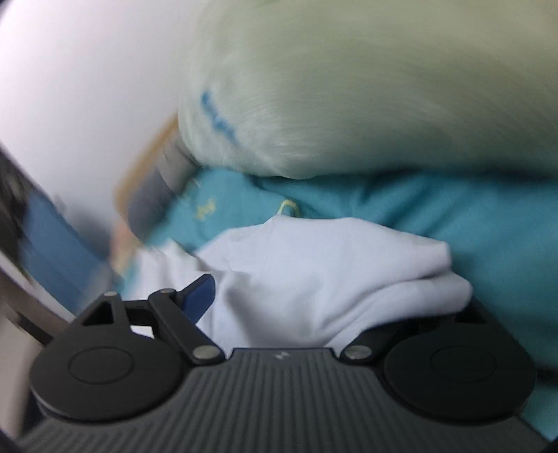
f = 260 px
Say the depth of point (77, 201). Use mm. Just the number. 972
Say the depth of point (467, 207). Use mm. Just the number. 106
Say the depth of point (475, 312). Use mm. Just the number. 66
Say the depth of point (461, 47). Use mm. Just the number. 49
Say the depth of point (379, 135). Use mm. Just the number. 108
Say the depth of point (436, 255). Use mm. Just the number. 75
